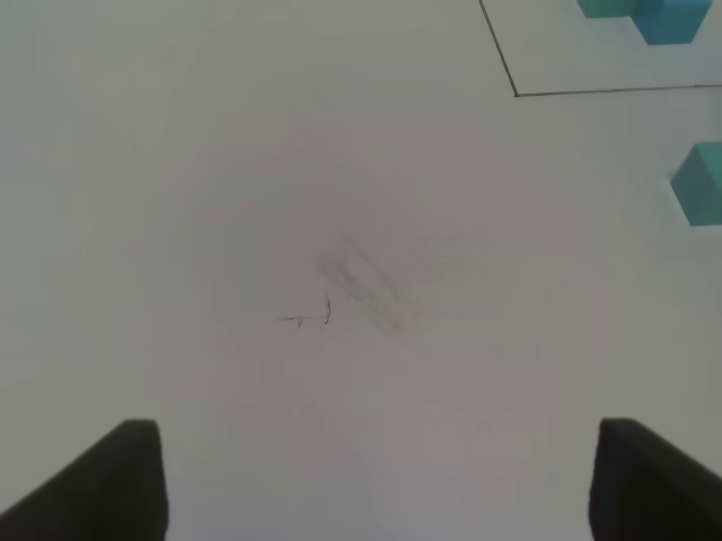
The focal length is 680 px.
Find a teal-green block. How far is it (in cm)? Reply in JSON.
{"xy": [702, 179], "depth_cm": 47.9}
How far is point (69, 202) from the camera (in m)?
0.458
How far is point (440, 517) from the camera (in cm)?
35.8
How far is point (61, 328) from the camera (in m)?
0.405
